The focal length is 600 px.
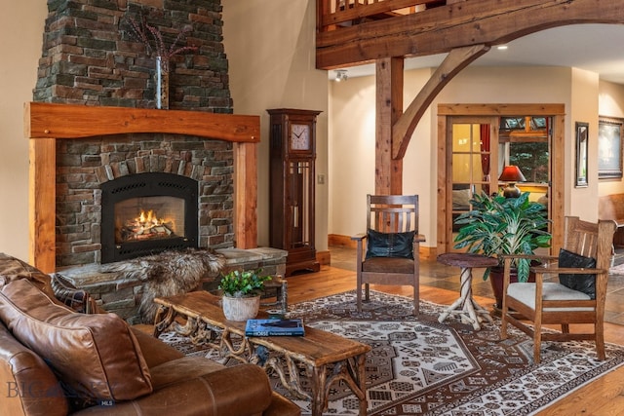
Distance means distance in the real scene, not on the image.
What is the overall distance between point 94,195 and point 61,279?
7.16 ft

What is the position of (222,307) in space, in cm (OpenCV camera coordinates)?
(-51, 57, 340)

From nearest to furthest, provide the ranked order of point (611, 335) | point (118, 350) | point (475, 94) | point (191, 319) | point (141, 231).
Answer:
point (118, 350) < point (191, 319) < point (611, 335) < point (141, 231) < point (475, 94)

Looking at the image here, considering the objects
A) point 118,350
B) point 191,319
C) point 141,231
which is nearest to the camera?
point 118,350

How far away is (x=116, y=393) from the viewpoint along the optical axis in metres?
1.78

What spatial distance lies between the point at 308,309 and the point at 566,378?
228 cm

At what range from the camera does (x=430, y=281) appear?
21.7 ft

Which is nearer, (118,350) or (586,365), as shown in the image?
(118,350)

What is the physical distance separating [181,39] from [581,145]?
5708mm

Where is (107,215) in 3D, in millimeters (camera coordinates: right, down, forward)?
(-1774, 68, 5191)

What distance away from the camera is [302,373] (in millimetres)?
3553

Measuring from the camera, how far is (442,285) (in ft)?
20.8

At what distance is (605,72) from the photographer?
8.66 metres

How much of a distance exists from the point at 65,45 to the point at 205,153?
158 cm

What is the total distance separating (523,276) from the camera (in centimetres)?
463

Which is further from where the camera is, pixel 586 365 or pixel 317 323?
pixel 317 323

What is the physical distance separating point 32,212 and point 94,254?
2.08ft

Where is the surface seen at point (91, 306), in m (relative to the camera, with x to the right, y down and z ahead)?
(-1.02, 0.46, 2.77)

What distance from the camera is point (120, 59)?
5.19 meters

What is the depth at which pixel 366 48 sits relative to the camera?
21.6 ft

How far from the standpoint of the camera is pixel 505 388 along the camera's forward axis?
11.2 ft

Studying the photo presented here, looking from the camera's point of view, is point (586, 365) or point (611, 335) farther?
point (611, 335)

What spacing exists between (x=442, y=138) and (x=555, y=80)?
1.68m
